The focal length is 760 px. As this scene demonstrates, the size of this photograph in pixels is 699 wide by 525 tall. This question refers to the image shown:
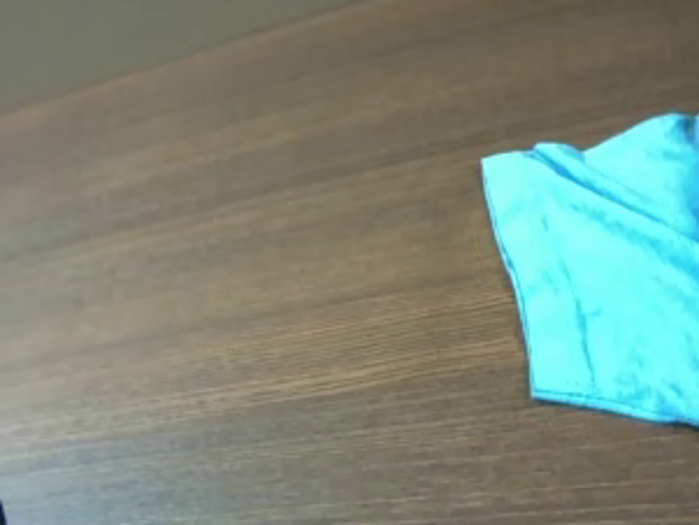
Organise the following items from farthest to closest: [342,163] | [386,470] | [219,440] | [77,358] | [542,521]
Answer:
[342,163] → [77,358] → [219,440] → [386,470] → [542,521]

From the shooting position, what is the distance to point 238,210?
1.421 ft

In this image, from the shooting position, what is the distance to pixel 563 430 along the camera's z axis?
26.4 cm

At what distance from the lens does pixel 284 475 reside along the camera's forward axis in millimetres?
290

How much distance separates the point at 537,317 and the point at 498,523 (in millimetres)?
87

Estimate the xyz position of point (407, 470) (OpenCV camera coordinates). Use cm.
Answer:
(2.1, 7.5, 27.4)

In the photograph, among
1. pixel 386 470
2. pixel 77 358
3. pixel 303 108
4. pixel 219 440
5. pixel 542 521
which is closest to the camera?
pixel 542 521

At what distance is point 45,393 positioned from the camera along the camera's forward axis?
0.372 m

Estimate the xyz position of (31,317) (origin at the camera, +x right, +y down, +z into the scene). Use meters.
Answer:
(-0.179, 0.031, 0.424)

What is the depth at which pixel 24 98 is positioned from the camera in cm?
65.8

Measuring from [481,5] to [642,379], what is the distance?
0.333 metres

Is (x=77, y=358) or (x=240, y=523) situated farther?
(x=77, y=358)

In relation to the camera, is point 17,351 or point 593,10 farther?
point 593,10

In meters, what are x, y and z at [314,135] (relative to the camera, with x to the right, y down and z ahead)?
(-0.021, -0.078, 0.464)

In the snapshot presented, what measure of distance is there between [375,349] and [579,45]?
9.34 inches

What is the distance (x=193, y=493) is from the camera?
0.298 m

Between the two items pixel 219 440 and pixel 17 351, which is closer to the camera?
pixel 219 440

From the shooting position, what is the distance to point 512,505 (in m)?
0.250

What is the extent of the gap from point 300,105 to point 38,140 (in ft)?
0.786

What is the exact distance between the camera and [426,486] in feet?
0.872

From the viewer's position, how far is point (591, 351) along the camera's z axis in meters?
0.280

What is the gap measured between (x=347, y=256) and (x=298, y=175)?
87 millimetres

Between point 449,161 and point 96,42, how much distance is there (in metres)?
0.364
